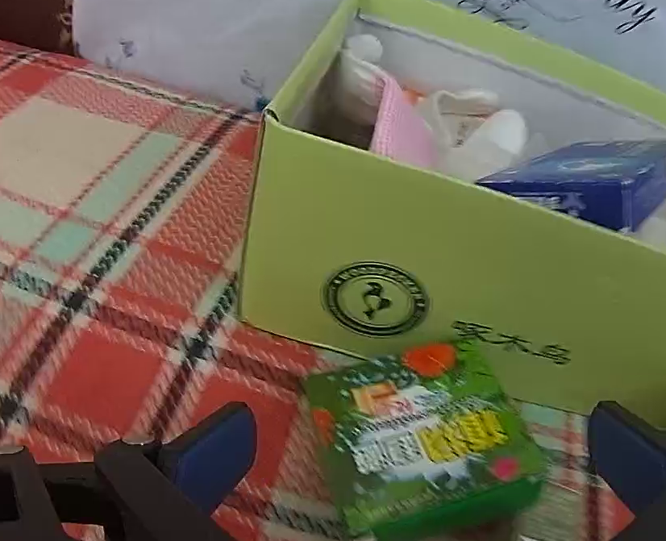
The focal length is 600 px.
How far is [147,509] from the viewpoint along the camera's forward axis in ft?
0.26

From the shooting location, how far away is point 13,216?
0.767 feet

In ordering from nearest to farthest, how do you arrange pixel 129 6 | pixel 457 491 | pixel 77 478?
pixel 77 478 → pixel 457 491 → pixel 129 6

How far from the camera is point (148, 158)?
28.1 cm

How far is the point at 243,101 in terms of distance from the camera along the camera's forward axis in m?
0.35

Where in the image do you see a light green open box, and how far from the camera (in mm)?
(510, 282), 182 mm

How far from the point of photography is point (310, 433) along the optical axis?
19.7 cm

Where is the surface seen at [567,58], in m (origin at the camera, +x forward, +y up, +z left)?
(0.274, 0.108, -0.116)

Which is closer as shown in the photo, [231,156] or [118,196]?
[118,196]

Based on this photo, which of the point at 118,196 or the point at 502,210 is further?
the point at 118,196

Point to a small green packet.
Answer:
(422,443)

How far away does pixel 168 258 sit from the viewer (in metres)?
0.24

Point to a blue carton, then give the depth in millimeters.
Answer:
[591, 177], 214 millimeters

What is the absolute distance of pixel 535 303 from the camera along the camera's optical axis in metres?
0.19

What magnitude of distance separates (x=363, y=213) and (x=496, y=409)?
0.234 ft

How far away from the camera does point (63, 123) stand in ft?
0.95

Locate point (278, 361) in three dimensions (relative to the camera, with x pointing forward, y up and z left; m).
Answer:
(0.215, -0.033, 0.020)

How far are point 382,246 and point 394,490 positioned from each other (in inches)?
2.88

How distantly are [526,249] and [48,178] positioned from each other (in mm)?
211
